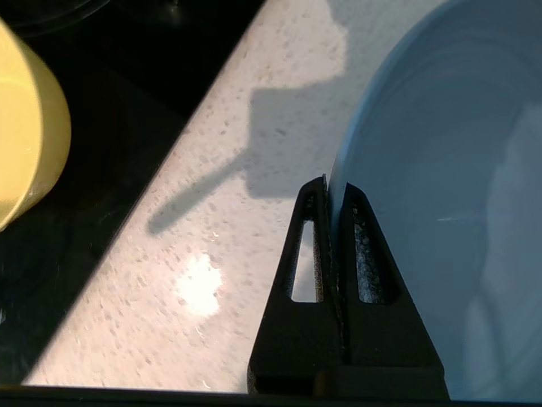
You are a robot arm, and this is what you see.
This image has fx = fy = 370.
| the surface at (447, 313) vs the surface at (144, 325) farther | the surface at (144, 325) |
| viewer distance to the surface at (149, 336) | 22.5 cm |
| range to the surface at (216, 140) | 21.3 cm |
